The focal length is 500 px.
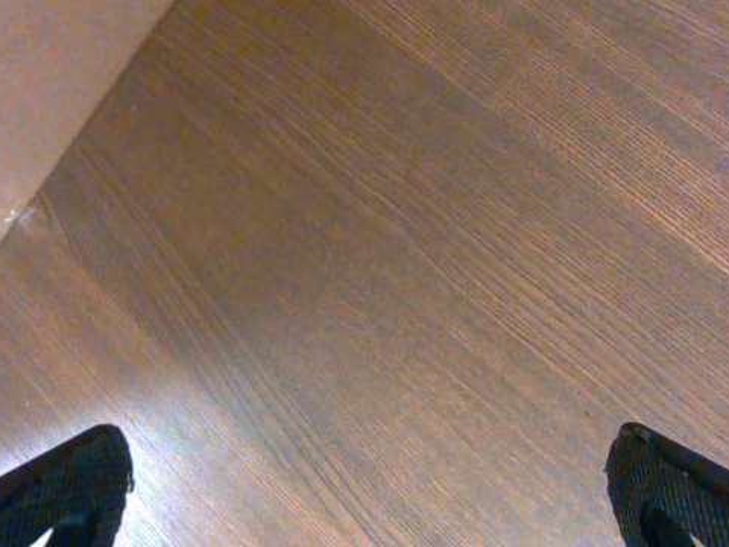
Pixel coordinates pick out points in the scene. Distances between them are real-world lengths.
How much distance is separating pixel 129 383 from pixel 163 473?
0.072 meters

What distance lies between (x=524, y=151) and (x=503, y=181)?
0.024 meters

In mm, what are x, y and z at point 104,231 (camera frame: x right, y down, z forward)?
(-208, -33, 397)

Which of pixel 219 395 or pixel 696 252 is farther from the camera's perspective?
pixel 219 395

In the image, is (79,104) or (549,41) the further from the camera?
(79,104)

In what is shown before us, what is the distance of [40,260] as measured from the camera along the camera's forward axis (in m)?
0.411

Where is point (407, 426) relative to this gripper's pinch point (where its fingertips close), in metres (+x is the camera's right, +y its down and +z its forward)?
(0.027, 0.067, 0.229)

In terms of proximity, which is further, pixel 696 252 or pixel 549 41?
pixel 549 41

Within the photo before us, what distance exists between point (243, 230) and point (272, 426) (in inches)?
5.62

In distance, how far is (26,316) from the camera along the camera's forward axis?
16.12 inches

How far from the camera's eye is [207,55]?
387 millimetres

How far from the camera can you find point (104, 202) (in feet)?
1.312

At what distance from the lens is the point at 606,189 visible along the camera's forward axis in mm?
306

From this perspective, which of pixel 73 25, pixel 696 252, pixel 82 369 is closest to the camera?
pixel 696 252

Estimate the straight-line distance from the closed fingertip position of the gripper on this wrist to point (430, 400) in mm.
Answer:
236

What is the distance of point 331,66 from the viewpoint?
360mm

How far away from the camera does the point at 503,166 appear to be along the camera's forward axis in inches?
12.73

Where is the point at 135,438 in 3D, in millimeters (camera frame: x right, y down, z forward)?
(-172, 125, 375)

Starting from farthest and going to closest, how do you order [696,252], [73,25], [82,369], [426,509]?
[82,369] > [73,25] > [426,509] > [696,252]

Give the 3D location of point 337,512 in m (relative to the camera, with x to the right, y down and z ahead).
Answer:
(-0.018, 0.161, 0.331)

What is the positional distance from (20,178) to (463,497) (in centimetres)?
41.4

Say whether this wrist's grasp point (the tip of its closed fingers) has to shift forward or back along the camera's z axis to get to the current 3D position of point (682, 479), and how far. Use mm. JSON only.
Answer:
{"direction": "back", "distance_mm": 22}

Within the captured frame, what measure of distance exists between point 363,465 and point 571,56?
303 millimetres

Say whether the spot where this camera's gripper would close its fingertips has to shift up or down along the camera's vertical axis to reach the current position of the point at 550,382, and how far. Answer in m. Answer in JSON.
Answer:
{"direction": "down", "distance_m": 0.034}

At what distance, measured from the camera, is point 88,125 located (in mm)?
410

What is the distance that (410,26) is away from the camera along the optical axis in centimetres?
34.8

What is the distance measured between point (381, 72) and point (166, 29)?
18.7 centimetres
